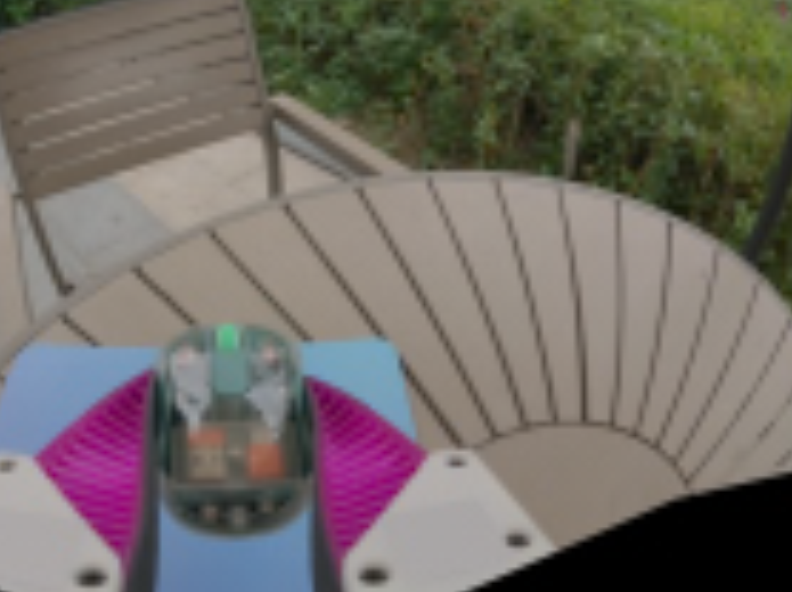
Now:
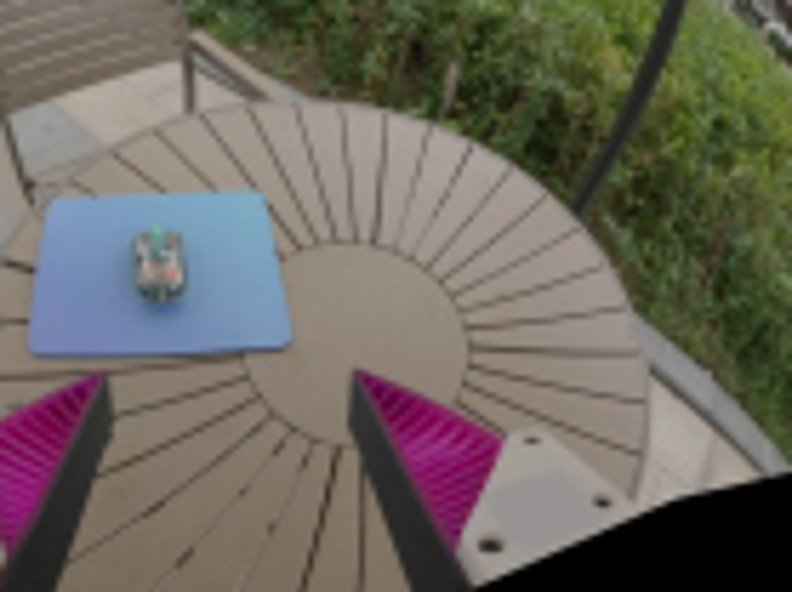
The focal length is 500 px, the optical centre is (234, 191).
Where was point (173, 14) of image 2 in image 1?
[247, 71]
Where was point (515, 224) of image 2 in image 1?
[738, 333]
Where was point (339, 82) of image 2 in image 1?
[446, 155]
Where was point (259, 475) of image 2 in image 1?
out of view
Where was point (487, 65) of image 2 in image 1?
[611, 118]
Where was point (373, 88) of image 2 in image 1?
[487, 159]
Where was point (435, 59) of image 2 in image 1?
[551, 119]
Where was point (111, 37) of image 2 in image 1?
[167, 100]
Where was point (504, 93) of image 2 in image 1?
[630, 149]
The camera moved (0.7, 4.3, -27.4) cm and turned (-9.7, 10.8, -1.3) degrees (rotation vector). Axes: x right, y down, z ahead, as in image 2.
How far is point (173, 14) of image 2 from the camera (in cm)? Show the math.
In image 1: (247, 71)
Lens distortion: too large to triangulate
Estimated depth ≈ 111.5 cm
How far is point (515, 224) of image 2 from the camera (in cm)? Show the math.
In image 1: (738, 333)
Lens distortion: too large to triangulate
Estimated depth ≈ 60.9 cm
